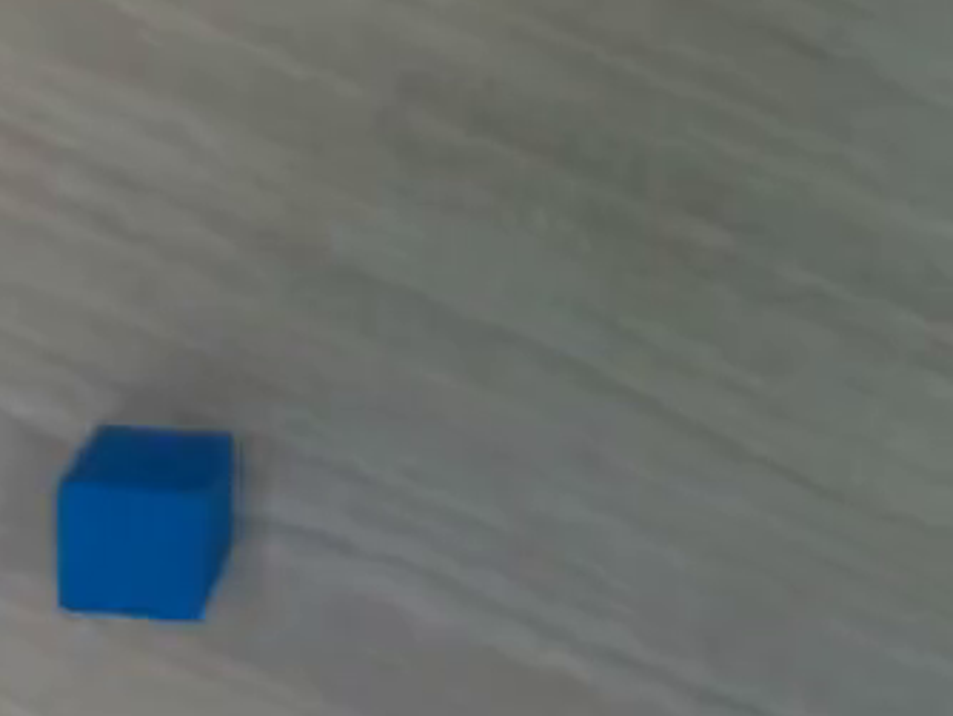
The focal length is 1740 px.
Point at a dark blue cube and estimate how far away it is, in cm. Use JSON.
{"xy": [144, 497], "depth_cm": 30.9}
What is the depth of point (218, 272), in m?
0.321
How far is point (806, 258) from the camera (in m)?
0.319
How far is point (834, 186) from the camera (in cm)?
31.5
